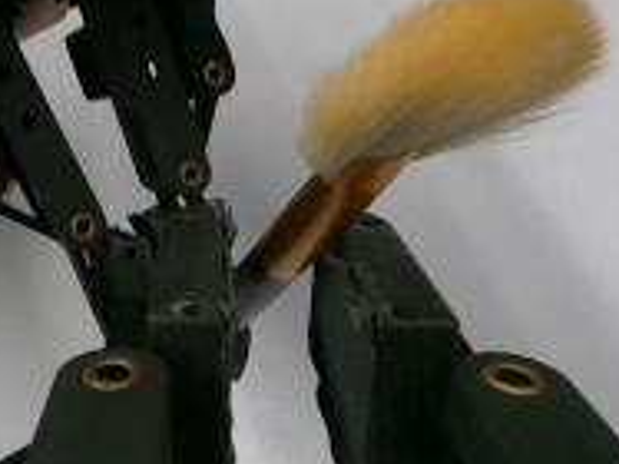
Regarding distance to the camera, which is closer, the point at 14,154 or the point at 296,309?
the point at 14,154

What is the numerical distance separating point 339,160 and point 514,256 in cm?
18.7

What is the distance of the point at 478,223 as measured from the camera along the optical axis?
0.889ft

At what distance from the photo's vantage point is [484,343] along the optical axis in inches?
9.62

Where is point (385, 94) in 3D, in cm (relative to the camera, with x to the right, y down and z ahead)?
(0.8, -1.6, 8.3)

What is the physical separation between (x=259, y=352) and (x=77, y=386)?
0.599 feet

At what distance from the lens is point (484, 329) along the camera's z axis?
0.810 feet

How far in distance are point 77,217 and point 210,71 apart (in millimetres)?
47

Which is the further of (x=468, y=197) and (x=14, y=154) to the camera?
(x=468, y=197)

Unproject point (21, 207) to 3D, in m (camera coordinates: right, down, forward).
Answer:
(-0.066, -0.006, 0.158)

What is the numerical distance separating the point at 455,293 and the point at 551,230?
4.3 centimetres

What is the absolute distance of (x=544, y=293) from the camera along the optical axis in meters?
0.25

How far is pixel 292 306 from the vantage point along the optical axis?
0.26 metres

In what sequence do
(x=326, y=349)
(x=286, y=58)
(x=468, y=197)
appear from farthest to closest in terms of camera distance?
(x=286, y=58) > (x=468, y=197) > (x=326, y=349)

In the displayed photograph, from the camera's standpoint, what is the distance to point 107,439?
0.06 m

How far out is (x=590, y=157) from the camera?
284 mm

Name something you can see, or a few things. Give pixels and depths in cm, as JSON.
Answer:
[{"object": "brush", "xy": [422, 107], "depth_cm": 8.4}]

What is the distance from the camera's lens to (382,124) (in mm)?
84
